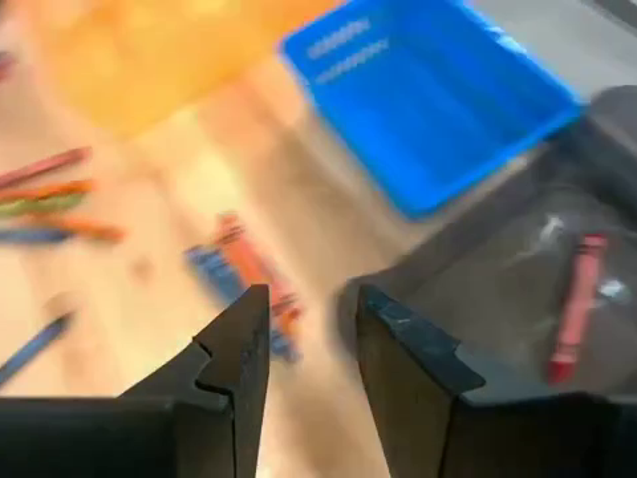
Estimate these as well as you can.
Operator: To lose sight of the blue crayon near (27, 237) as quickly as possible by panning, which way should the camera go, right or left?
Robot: right
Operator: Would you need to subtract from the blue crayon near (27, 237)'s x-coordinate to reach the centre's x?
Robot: no
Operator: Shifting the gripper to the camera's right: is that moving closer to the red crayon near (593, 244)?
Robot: yes
